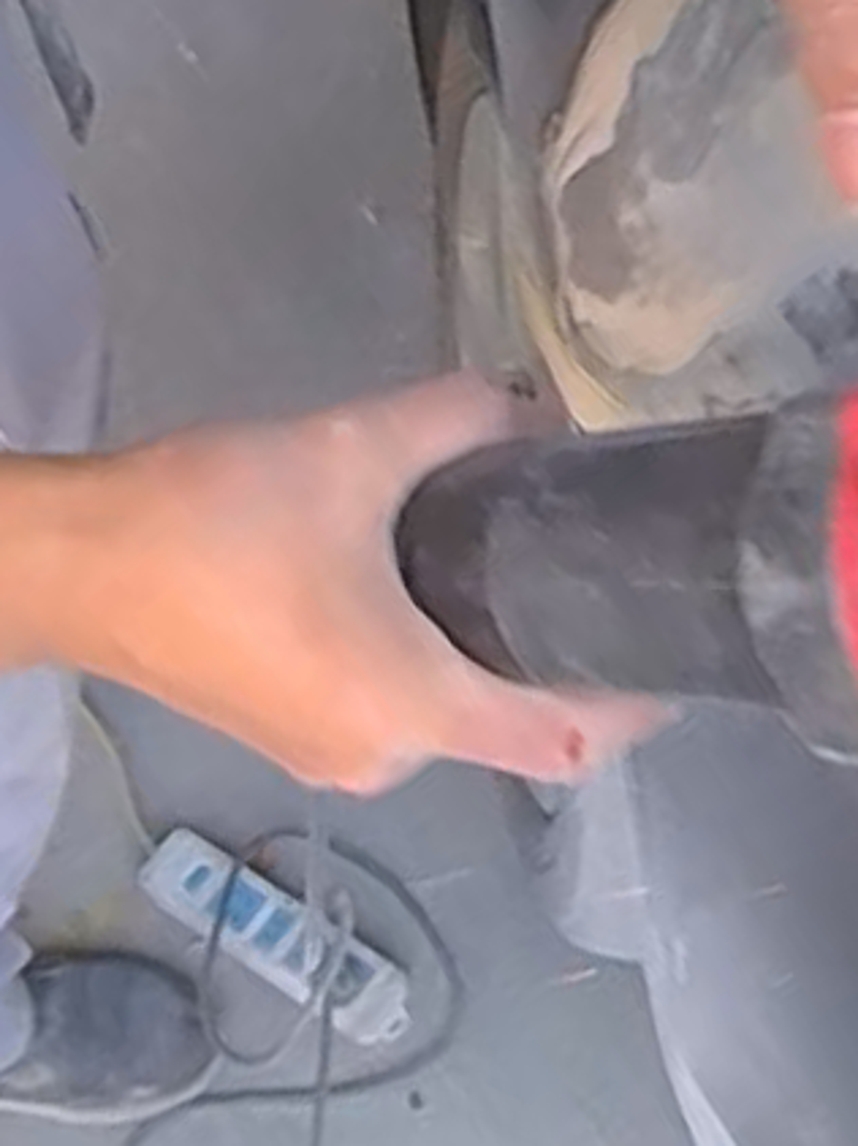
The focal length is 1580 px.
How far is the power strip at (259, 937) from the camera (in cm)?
109.8
